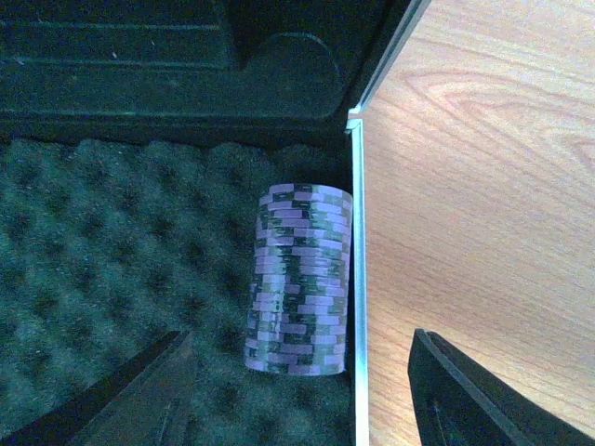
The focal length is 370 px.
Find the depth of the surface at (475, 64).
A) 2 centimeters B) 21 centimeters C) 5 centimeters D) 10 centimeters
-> B)
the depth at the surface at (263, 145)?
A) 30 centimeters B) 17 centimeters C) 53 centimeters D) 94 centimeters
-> B)
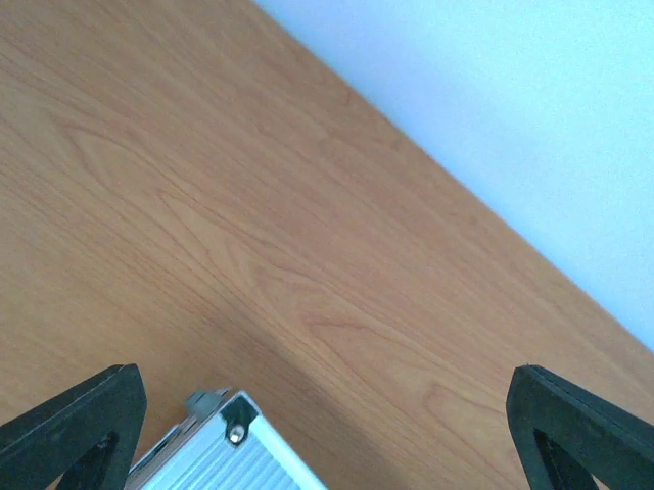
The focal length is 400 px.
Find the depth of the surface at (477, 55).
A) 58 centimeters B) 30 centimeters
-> B)
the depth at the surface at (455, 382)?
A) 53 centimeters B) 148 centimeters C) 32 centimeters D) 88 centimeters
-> C)
